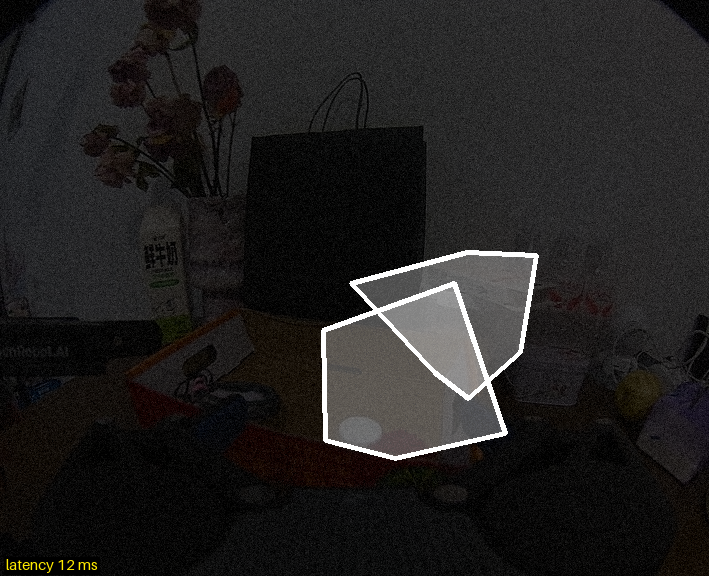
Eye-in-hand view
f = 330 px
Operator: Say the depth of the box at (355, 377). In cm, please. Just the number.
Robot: 43.5
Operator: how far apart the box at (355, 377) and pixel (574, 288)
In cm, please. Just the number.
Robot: 33.9
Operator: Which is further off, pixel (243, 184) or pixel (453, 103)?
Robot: pixel (243, 184)
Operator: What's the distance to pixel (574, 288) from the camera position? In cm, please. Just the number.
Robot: 39.5
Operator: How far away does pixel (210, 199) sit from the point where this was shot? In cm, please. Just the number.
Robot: 43.0
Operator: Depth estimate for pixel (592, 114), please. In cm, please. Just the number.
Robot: 33.7
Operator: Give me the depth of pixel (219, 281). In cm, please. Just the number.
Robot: 47.1
